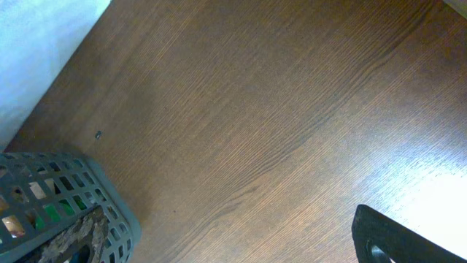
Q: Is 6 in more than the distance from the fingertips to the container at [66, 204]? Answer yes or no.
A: No
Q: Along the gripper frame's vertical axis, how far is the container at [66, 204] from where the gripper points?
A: Down: 6.8 in
